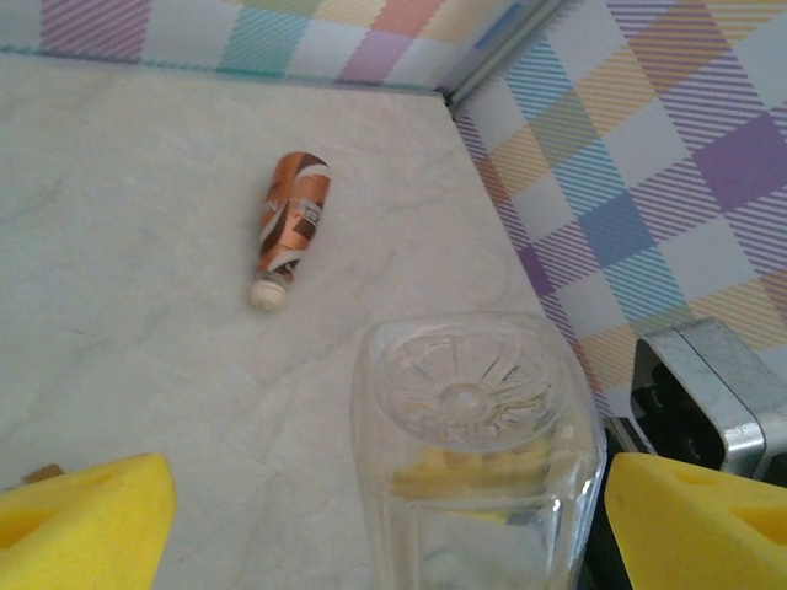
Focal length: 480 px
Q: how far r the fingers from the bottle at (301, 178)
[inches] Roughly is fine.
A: 17 in
